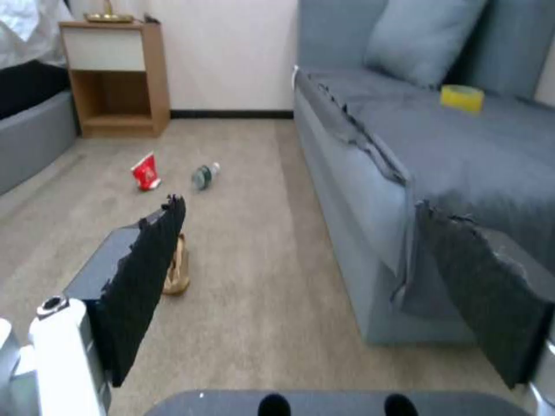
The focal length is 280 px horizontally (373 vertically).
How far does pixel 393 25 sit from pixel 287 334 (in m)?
1.223

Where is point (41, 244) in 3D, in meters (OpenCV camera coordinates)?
(-0.733, 0.084, 0.866)

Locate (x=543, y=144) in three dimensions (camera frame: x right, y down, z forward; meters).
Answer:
(0.623, -0.113, 0.657)

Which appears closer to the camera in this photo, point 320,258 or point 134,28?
point 320,258

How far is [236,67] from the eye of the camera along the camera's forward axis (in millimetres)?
1812

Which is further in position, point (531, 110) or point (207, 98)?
point (207, 98)

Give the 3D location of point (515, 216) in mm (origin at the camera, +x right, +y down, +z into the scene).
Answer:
(405, 11, 475)

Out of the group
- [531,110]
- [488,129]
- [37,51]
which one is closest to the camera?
[488,129]

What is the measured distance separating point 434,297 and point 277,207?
669 mm

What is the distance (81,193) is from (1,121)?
35.6 centimetres

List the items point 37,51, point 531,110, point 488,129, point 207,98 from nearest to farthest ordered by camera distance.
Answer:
1. point 488,129
2. point 531,110
3. point 37,51
4. point 207,98

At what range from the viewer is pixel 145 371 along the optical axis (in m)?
0.576

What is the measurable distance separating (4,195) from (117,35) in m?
0.735

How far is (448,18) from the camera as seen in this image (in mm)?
1058

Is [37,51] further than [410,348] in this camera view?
Yes

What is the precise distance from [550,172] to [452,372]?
1.168ft

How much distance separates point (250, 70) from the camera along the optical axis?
1.821m

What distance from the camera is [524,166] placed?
1.830 feet

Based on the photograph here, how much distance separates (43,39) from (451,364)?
1740 mm

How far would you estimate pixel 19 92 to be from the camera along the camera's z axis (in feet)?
3.849

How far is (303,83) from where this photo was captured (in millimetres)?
1284

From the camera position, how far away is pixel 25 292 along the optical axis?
2.369 feet

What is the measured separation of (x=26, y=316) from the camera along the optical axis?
0.667 metres
